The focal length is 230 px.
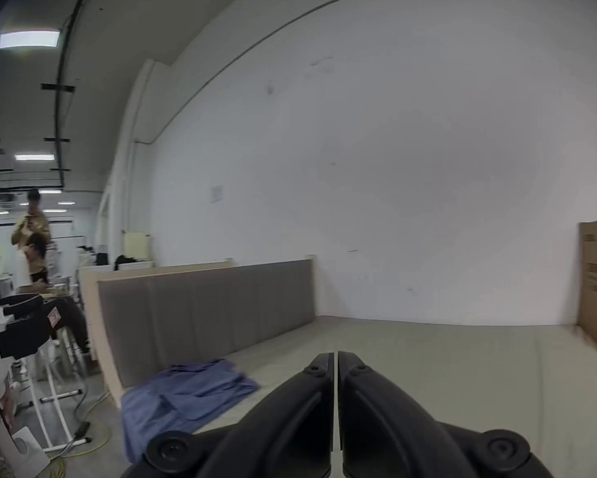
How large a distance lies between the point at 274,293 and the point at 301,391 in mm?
1090

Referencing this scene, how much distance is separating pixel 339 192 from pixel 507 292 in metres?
1.08

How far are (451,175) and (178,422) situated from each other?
55.98 inches

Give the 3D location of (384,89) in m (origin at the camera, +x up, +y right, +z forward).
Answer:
(0.930, 0.488, 1.174)

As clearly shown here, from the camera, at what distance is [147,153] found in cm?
385.4

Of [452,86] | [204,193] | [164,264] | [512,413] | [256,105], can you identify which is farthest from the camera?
[164,264]

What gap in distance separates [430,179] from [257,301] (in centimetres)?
104.4

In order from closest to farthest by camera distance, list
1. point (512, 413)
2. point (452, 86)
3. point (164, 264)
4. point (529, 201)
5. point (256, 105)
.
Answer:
1. point (512, 413)
2. point (529, 201)
3. point (452, 86)
4. point (256, 105)
5. point (164, 264)

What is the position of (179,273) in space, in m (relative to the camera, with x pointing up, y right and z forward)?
(-0.117, -0.435, 0.776)

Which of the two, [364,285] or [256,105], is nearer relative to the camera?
[364,285]

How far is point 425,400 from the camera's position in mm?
426

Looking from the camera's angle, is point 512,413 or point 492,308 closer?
point 512,413

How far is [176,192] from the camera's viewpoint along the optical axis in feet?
9.58

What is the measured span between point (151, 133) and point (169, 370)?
470.2 centimetres

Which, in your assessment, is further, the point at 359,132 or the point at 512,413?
the point at 359,132

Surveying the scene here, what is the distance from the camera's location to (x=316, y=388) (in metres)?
0.07

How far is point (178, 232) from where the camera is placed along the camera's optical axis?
9.292 ft

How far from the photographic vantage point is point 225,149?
2158 mm

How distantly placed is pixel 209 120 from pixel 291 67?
1252 millimetres

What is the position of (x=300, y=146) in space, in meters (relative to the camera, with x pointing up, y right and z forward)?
(0.650, -0.001, 1.565)

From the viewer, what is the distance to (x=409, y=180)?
3.612 ft

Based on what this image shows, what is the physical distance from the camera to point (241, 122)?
6.640 ft

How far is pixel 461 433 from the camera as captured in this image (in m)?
0.04
